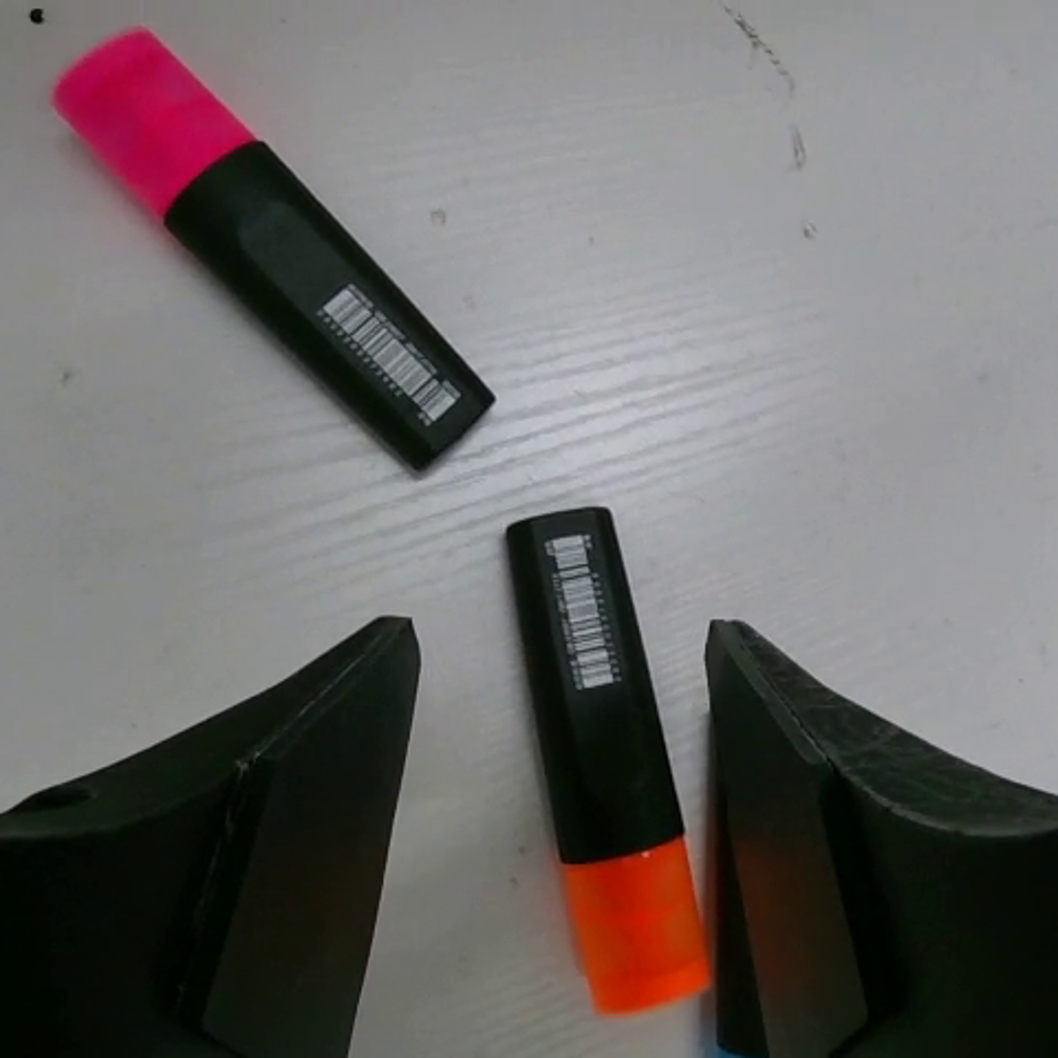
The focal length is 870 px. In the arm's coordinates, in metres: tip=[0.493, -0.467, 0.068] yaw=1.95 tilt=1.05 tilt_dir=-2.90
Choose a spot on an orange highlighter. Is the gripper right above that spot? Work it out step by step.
Orange highlighter: pixel (618, 821)
Spot straight below the gripper: (527, 642)
Gap right in the image ≈ 0.019 m
Gap up in the image ≈ -0.038 m
Image right, in the arm's axes = (cos(yaw), sin(yaw)) = (cos(1.95), sin(1.95)) = (-0.370, 0.929)
Image up, in the arm's axes = (-sin(yaw), cos(yaw)) = (-0.929, -0.370)
Move = gap right · image right + gap up · image up = 0.019 · (-0.370, 0.929) + (-0.038) · (-0.929, -0.370) = (0.028, 0.032) m
Target = tip + move = (0.493, -0.467) + (0.028, 0.032) = (0.521, -0.435) m
Distance to move = √(0.028² + 0.032²) = 0.043 m
Lined up (within 0.02 m)? 0.043 ≥ 0.02, so no
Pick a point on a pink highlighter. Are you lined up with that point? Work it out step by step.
Pink highlighter: pixel (142, 111)
Spot straight below the gripper: (527, 642)
Gap right in the image ≈ -0.080 m
Gap up in the image ≈ 0.104 m
Image right, in the arm's axes = (cos(yaw), sin(yaw)) = (cos(1.95), sin(1.95)) = (-0.370, 0.929)
Image up, in the arm's axes = (-sin(yaw), cos(yaw)) = (-0.929, -0.370)
Move = gap right · image right + gap up · image up = -0.080 · (-0.370, 0.929) + 0.104 · (-0.929, -0.370) = (-0.067, -0.113) m
Target = tip + move = (0.493, -0.467) + (-0.067, -0.113) = (0.426, -0.580) m
Distance to move = √((-0.067)² + (-0.113)²) = 0.131 m
Lined up (within 0.02 m)? 0.131 ≥ 0.02, so no
